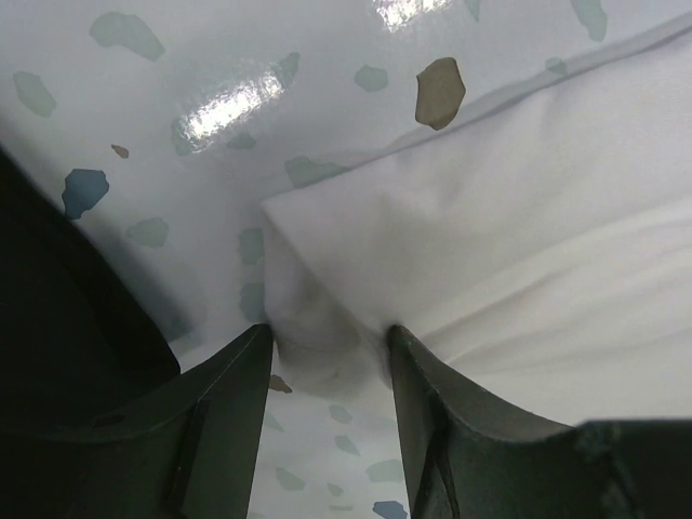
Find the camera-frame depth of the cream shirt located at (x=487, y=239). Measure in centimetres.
13 centimeters

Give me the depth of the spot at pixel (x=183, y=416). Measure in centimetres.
7 centimeters

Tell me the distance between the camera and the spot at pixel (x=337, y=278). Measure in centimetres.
14 centimeters

